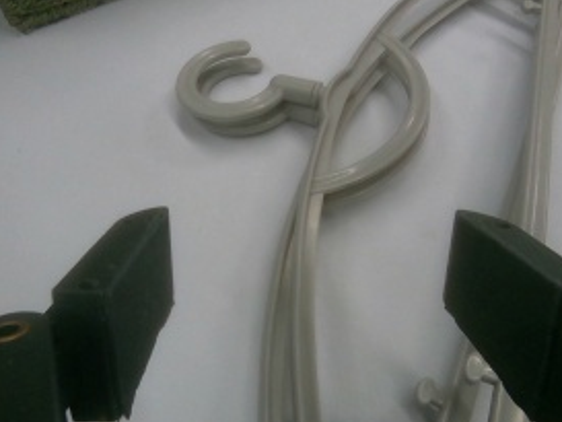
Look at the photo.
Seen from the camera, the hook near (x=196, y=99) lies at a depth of 24 cm.
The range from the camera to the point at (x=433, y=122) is 25 cm.
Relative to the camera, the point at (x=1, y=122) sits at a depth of 25 cm.
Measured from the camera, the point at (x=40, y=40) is 29 cm away.
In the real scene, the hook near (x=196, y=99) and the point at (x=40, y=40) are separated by 14 cm, point to point.
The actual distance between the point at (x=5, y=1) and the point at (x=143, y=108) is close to 12 cm.
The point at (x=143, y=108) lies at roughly 26 cm from the camera.
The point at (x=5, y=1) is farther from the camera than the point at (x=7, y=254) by 7 cm.
